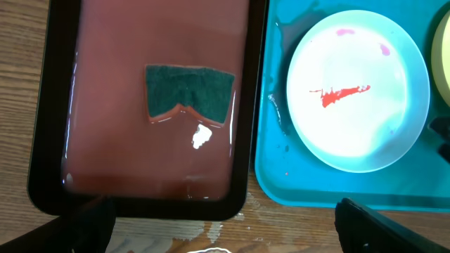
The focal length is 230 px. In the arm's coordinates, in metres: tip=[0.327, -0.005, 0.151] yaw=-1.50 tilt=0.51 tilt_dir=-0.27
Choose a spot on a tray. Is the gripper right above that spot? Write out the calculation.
Tray: at (300, 182)
Spot straight below the gripper: (198, 160)
Gap right in the picture: about 0.121 m
Gap up in the picture: about -0.028 m
Picture right, in the arm's axes = (cos(yaw), sin(yaw)) = (cos(-1.50), sin(-1.50)) = (0.071, -0.997)
Picture up, in the arm's axes = (-sin(yaw), cos(yaw)) = (0.997, 0.071)
Move = gap right * picture right + gap up * picture up = 0.121 * (0.071, -0.997) + (-0.028) * (0.997, 0.071) = (-0.019, -0.123) m
New position = tip + move = (0.327, -0.005) + (-0.019, -0.123) = (0.308, -0.128) m
Length of the move = sqrt((-0.019)^2 + (-0.123)^2) = 0.124 m
Lined up (within 0.02 m)? 0.124 >= 0.02, so no
